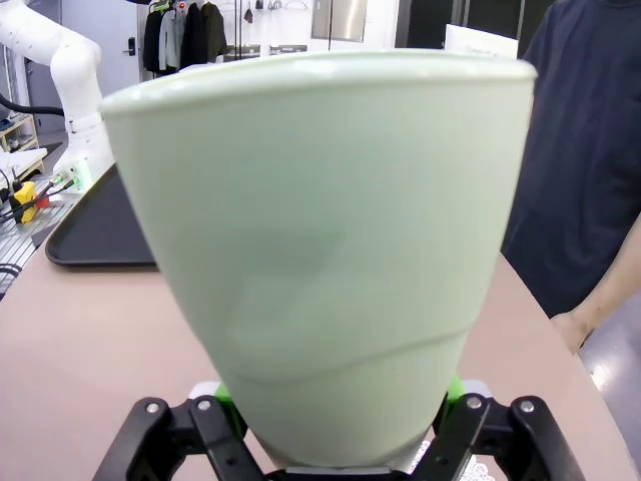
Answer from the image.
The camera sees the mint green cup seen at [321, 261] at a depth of 5.2 cm.
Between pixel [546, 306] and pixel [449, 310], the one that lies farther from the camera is pixel [546, 306].
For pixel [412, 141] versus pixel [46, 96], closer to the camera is pixel [412, 141].
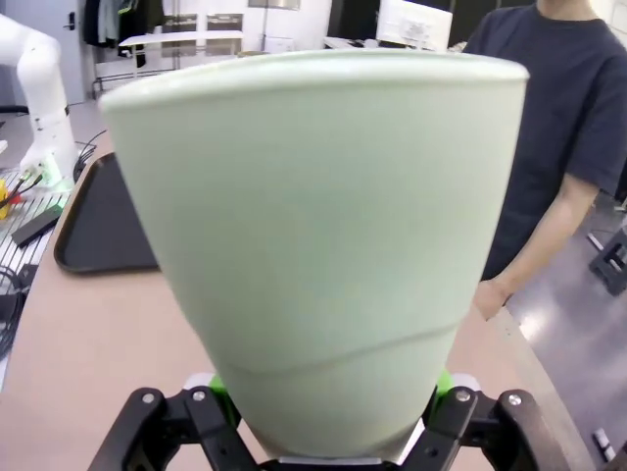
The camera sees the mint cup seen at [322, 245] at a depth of 5.3 cm.
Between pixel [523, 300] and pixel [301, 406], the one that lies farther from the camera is pixel [523, 300].
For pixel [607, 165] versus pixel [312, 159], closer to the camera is pixel [312, 159].
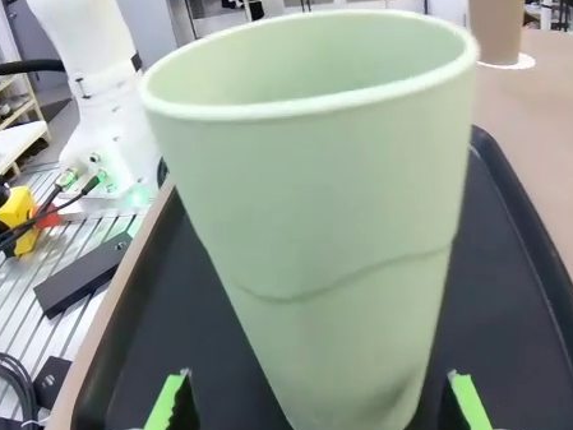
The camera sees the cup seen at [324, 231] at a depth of 9.6 cm.
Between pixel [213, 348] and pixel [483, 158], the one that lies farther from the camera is pixel [483, 158].
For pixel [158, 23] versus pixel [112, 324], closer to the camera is pixel [112, 324].
